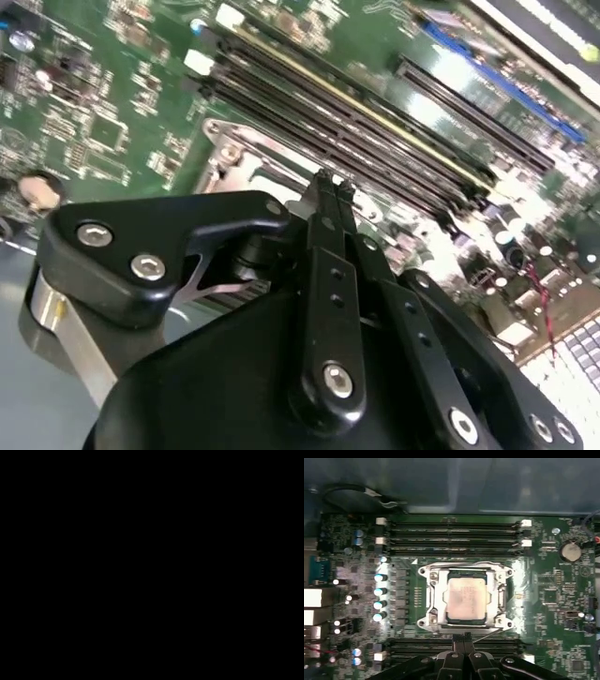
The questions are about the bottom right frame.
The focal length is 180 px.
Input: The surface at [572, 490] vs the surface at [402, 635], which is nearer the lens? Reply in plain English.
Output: When the surface at [572, 490] and the surface at [402, 635] are compared by distance to the camera, the closer is the surface at [572, 490].
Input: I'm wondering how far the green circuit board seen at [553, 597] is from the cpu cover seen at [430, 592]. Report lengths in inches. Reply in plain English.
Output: The direct distance between the cpu cover seen at [430, 592] and the green circuit board seen at [553, 597] works out to 5 inches.
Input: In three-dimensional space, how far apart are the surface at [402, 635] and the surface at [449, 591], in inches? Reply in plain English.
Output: The vector from the surface at [402, 635] to the surface at [449, 591] has a length of 3 inches.
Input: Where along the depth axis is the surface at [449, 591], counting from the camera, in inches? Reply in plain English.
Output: Looking through the camera, the surface at [449, 591] is about 7 inches away.
